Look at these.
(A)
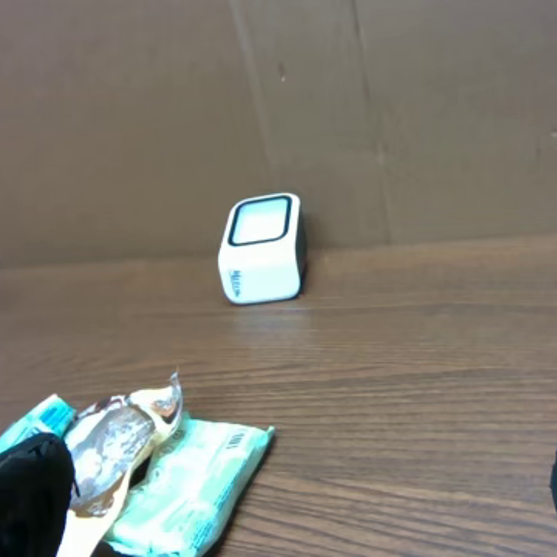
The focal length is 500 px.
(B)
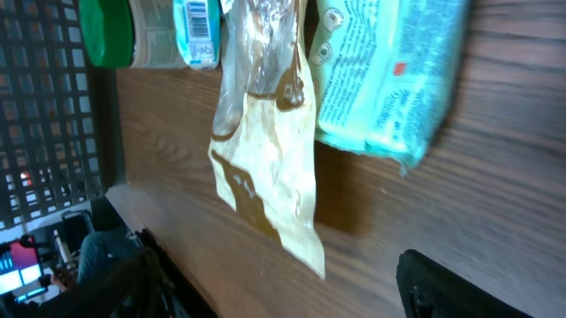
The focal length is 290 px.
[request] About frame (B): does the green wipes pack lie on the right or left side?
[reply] right
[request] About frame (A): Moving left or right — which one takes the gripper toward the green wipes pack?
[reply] left
